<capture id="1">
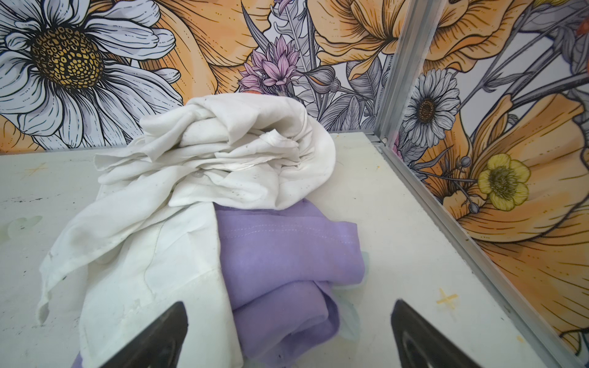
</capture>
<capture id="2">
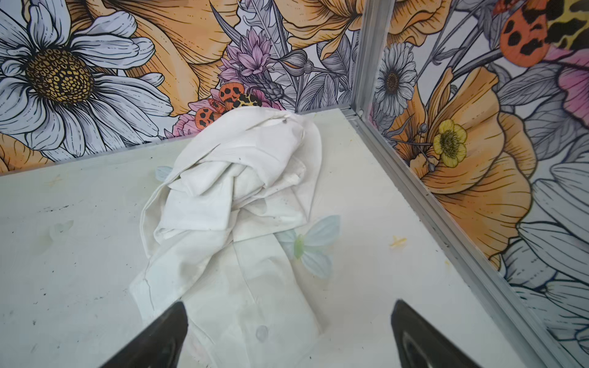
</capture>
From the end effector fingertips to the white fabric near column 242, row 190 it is 16.1 cm.
